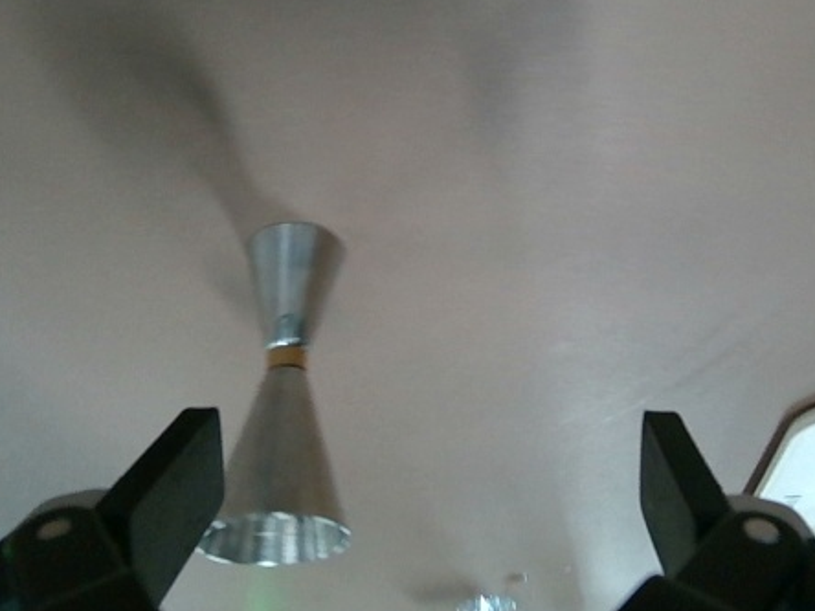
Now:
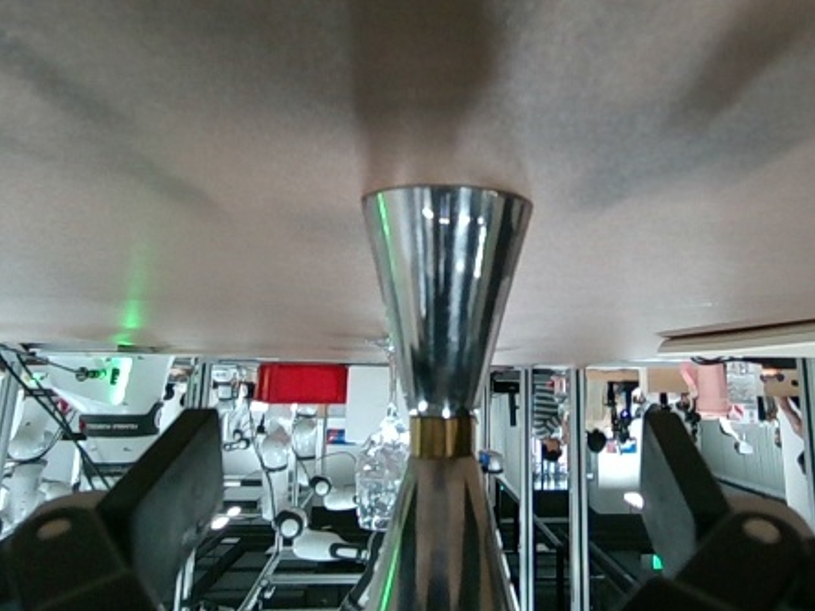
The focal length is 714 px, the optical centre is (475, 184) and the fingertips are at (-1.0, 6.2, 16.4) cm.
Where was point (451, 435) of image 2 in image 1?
[287, 354]
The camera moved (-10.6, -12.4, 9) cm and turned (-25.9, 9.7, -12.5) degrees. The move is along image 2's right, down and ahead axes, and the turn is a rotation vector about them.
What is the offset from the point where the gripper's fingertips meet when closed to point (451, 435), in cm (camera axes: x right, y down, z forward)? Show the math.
Match in image 1: (287, 354)
Lens distortion: small
Corrected for the turn = (287, 354) rotated by (25.9, -9.7, 12.5) degrees = (148, -35)
Disparity in y = -35 - 435 = -470 px
Pixels from centre = -35 - 184 = -219 px
Depth = (focal length · move down - pixels from centre · move ahead) / disparity = (714 · (-12.4) - (-219) · 9) / (-470) = (-8853.6 - (-1971)) / (-470) = -6882.6 / (-470) = 14.6 cm
Right of the camera = (x - centre x) · depth / focal length = (451 - 475) · 14.6 / 714 = -0.5 cm
Down from the camera = (y - centre y) · depth / focal length = (435 - 184) · 14.6 / 714 = 5.1 cm
From the fingertips = (right, down, depth) - fingertips = (-0.5, 5.1, 14.6) - (-1.0, 6.2, 16.4) = (0.5, -1.1, -1.8) cm
Between the fingers? maybe
